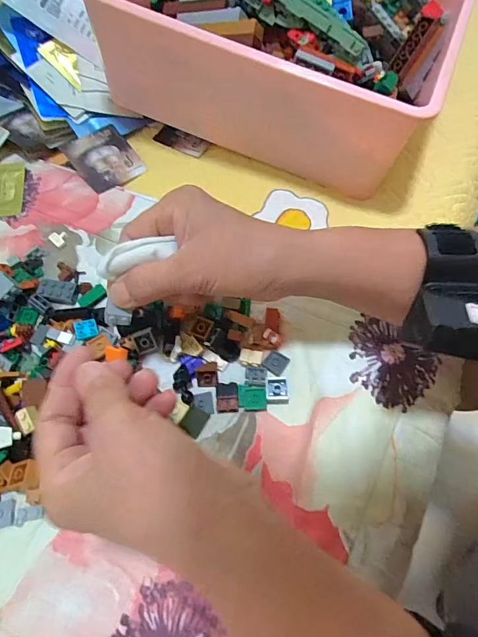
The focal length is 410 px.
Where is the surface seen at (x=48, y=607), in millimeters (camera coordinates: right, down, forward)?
(-114, 172, 243)

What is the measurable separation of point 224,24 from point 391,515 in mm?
401

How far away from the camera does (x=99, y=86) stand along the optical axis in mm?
416

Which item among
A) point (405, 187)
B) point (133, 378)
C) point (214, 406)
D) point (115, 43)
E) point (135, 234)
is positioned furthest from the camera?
point (405, 187)

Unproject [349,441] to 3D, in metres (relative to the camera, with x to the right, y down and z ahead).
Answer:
(0.077, 0.085, 0.284)

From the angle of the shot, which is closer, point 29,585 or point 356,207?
point 29,585

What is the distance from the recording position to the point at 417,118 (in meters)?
0.295

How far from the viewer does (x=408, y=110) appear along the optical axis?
29.3 cm

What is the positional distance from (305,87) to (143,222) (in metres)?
0.165

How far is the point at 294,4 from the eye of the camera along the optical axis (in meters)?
0.333

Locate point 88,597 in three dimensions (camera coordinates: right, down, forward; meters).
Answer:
(-0.090, 0.167, 0.244)

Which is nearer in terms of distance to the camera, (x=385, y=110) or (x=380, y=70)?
(x=385, y=110)

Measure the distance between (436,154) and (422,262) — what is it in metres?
0.228

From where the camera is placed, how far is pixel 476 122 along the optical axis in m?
0.437

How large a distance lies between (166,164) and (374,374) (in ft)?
0.933

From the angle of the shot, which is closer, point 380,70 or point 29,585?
point 29,585

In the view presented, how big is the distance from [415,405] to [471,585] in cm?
41.6

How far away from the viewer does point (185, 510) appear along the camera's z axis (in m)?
0.153

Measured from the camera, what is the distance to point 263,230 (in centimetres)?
24.2

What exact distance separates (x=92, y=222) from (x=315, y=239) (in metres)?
0.223

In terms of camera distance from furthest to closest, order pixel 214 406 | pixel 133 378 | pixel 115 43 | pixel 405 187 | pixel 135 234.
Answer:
1. pixel 405 187
2. pixel 115 43
3. pixel 214 406
4. pixel 135 234
5. pixel 133 378

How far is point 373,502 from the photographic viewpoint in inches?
10.70

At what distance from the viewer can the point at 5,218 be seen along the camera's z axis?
0.379 metres
